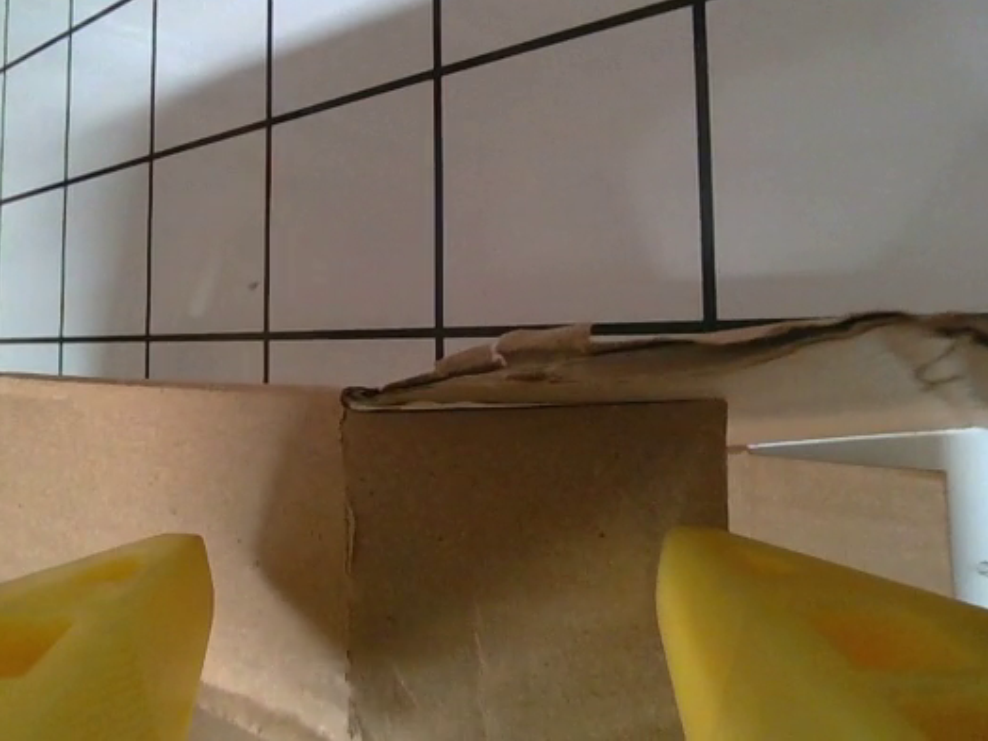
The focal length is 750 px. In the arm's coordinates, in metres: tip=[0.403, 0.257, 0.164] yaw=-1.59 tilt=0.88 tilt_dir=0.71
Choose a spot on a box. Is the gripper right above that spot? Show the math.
Box: at (438, 542)
Spot straight below the gripper: (434, 571)
Error right in the picture ≈ 0.004 m
Error up in the picture ≈ 0.004 m
Picture right, in the arm's axes = (cos(yaw), sin(yaw)) = (cos(-1.59), sin(-1.59)) = (-0.019, -1.000)
Picture up, in the arm's axes = (-sin(yaw), cos(yaw)) = (1.000, -0.019)
Move = error right × picture right + error up × picture up = 0.004 × (-0.019, -1.000) + 0.004 × (1.000, -0.019) = (0.004, -0.004) m
Target = tip + move = (0.403, 0.257) + (0.004, -0.004) = (0.407, 0.253) m
Distance to move = √(0.004² + (-0.004)²) = 0.006 m
Lined up (within 0.02 m)? 0.006 < 0.02, so yes
